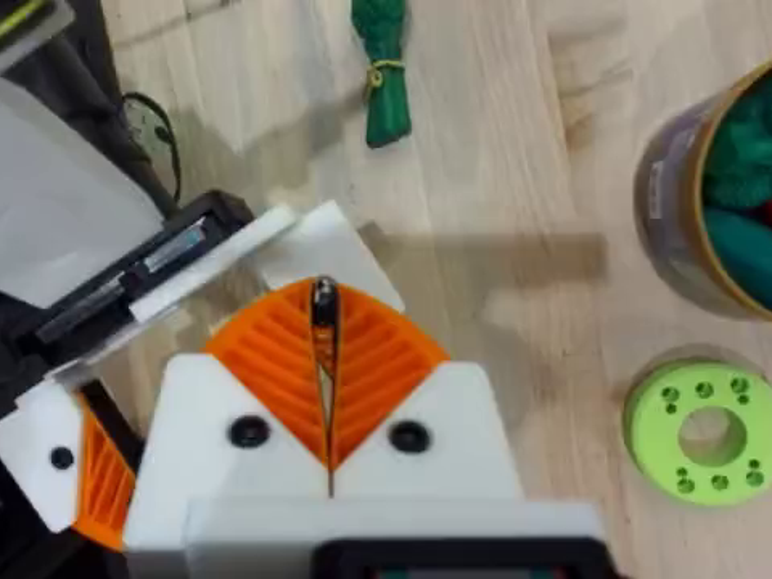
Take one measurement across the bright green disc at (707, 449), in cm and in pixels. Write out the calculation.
Real span ~ 8.7 cm
Edges: (707, 362), (707, 504)
Span in pixels = 504 - 362 = 142 px
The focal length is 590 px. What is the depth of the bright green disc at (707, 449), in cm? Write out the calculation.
Depth = focal length * real span / span in pixels = 590 * 8.7 / 142 = 36.1 cm
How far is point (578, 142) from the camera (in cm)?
37.0
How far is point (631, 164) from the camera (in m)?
0.367
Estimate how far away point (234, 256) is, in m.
0.214
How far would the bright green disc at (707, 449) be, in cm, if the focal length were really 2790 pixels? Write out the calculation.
Depth = focal length * real span / span in pixels = 2790 * 8.7 / 142 = 170.9 cm
